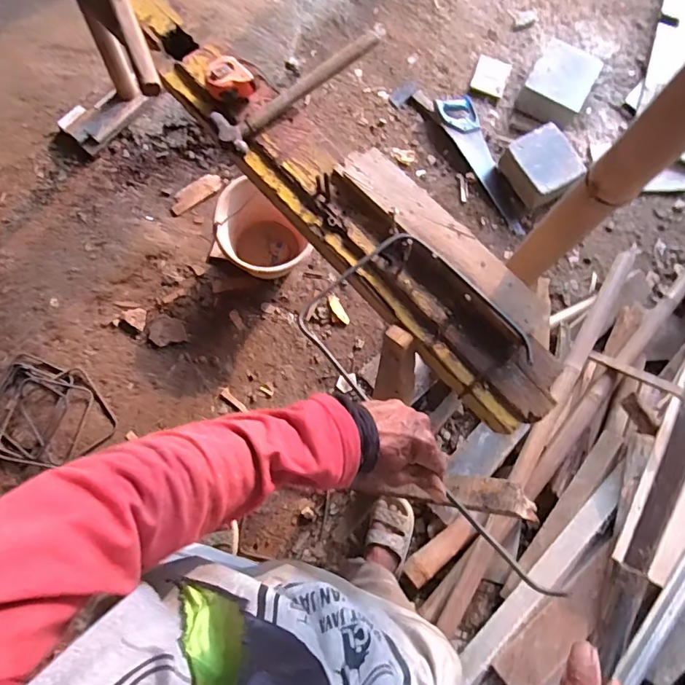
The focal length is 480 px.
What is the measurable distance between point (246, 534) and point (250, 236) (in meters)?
0.870

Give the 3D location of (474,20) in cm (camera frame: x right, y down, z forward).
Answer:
(52.8, -129.2, 194.5)

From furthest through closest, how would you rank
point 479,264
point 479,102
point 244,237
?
point 479,102 → point 244,237 → point 479,264

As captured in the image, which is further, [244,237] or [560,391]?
[244,237]

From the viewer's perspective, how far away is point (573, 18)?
2.023 metres

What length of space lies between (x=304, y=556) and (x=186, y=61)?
3.850 feet

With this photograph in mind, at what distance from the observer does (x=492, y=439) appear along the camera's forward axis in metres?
1.345

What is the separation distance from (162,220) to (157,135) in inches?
11.85

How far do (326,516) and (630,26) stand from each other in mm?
2279

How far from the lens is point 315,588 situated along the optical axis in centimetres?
40.4

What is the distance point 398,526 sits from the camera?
130.7 centimetres

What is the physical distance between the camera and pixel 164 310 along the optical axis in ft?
4.930

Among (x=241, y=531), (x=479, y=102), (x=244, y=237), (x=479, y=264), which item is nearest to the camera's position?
(x=479, y=264)

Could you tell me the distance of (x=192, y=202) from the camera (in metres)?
1.607

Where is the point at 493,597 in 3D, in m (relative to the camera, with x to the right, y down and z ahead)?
(0.402, 0.677, 1.287)

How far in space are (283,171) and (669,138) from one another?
1.494 ft

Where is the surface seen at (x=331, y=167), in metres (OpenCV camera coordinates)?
(-0.016, -0.243, 0.673)

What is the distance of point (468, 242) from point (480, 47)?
5.512 ft

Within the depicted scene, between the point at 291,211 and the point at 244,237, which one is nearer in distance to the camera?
the point at 291,211

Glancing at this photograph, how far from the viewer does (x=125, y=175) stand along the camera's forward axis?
62.71 inches

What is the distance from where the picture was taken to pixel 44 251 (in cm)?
157.6

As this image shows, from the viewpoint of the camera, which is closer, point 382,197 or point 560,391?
point 382,197

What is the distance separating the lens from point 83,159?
63.76 inches
